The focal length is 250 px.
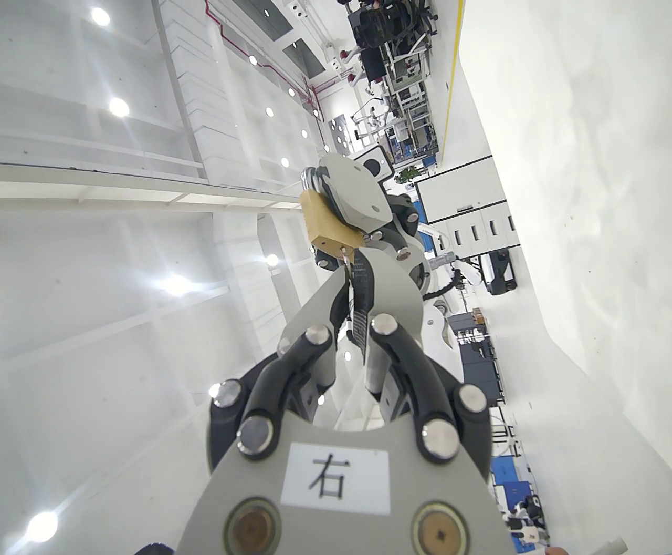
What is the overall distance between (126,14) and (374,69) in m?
4.85

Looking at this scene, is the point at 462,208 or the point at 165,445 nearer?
the point at 462,208

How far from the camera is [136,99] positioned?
3.40 metres

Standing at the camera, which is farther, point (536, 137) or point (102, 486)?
point (102, 486)

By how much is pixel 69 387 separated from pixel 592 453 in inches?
172.54

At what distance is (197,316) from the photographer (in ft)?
11.33

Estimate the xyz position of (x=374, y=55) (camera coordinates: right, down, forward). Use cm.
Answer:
(91.5, -469.6, 554.6)

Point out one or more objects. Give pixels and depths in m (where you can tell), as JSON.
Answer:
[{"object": "padlock", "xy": [326, 221], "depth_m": 0.173}, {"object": "small silver key", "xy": [345, 257]}]

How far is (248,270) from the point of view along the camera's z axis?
420.3 centimetres

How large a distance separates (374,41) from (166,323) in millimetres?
6208

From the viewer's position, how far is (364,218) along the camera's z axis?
18.0 cm

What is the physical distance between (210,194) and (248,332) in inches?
85.38

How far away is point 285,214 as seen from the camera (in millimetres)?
5609

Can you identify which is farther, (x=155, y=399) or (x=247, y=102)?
(x=247, y=102)

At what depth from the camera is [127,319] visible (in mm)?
2713

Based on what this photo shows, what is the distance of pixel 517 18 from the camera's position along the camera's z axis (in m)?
0.29

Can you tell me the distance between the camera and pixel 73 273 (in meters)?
2.38

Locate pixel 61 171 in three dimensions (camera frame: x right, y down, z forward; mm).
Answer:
(-2321, -778, 1972)
